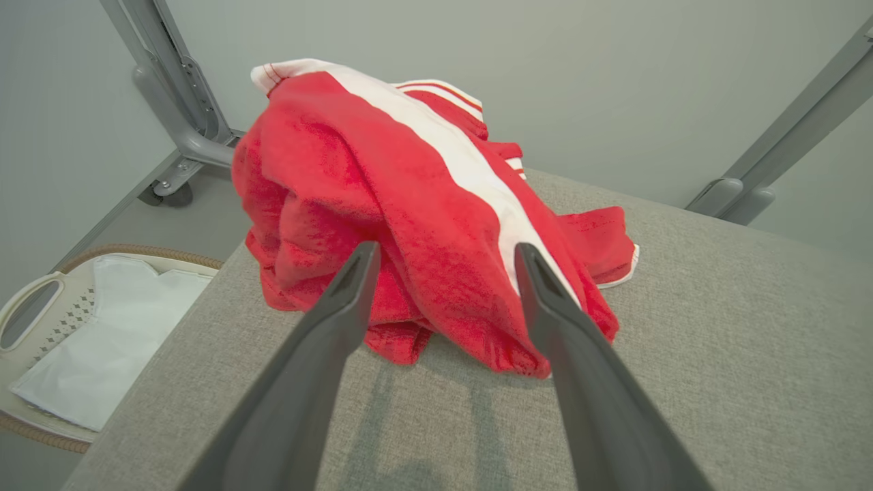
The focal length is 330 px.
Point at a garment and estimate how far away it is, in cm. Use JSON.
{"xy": [409, 211], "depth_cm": 11.9}
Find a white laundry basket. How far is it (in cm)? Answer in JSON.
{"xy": [73, 322], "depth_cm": 44.7}
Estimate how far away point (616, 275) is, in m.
0.21
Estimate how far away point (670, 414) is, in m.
0.17
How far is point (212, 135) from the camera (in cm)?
68.9
